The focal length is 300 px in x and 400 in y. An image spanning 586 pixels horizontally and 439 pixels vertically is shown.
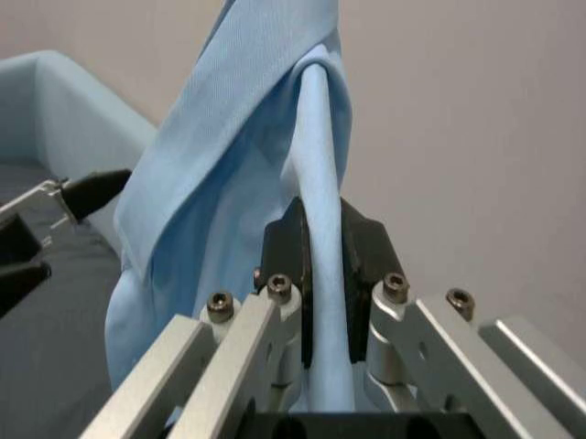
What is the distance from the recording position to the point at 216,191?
163 millimetres

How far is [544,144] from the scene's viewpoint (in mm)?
479

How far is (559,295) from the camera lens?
50.5 centimetres

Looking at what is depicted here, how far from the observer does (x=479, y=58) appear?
0.503 meters

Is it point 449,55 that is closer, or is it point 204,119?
point 204,119

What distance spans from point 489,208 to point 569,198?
0.109m

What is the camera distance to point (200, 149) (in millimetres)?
155

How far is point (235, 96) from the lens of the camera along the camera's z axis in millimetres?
148

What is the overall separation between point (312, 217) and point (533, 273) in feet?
1.932

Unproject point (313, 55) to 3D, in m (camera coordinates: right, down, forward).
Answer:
(0.011, -0.059, 0.141)

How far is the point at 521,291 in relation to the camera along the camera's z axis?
53.5cm

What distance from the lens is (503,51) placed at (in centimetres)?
48.4

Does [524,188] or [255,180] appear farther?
[524,188]

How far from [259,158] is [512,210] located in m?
0.547

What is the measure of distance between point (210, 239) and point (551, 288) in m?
0.609

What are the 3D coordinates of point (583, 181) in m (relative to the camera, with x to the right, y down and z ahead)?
(0.460, -0.048, 0.461)

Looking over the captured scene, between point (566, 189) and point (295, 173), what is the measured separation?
559mm

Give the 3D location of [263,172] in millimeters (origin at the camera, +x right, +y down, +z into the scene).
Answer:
(-14, -20, 158)

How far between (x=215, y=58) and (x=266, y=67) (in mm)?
27

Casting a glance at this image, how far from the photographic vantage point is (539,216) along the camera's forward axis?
500 mm

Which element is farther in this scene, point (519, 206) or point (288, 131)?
point (519, 206)
